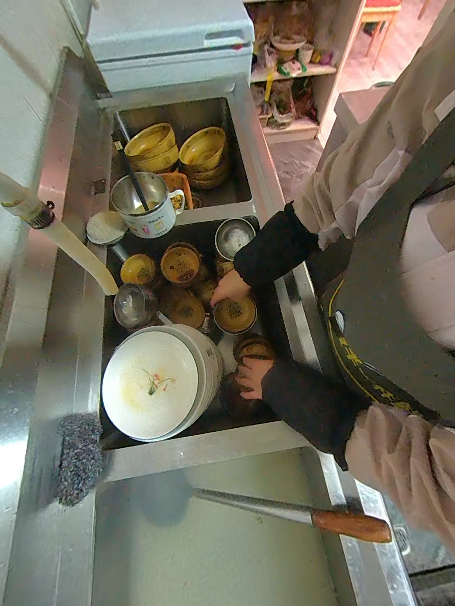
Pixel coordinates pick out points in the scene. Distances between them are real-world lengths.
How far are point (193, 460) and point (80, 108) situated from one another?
3.588ft

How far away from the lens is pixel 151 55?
2.351ft

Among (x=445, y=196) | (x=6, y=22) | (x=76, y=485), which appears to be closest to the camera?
(x=445, y=196)

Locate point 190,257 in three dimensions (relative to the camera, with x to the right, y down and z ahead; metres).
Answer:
(-0.106, -0.132, 0.608)

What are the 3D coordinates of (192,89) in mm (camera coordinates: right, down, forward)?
(-127, -783, 777)

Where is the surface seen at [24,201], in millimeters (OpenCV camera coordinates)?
(-152, -77, 159)

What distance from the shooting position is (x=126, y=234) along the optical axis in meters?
0.571

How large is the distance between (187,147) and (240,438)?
1.028 metres

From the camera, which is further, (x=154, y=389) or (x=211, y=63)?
(x=211, y=63)

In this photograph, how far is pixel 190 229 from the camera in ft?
1.972

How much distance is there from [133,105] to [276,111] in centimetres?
134.4

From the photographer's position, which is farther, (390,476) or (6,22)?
(6,22)

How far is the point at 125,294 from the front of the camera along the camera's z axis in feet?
1.815

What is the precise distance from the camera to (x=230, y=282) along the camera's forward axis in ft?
1.598

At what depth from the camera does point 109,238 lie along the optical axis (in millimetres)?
557

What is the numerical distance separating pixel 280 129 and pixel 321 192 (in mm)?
1853

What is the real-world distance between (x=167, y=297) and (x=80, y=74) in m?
0.765

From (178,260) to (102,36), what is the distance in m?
0.765

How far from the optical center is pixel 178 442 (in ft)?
1.350

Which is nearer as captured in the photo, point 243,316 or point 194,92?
point 243,316

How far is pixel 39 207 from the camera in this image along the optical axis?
0.547 ft

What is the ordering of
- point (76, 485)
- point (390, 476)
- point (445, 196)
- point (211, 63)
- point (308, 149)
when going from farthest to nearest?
point (308, 149)
point (211, 63)
point (76, 485)
point (390, 476)
point (445, 196)

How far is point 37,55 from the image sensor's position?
535mm
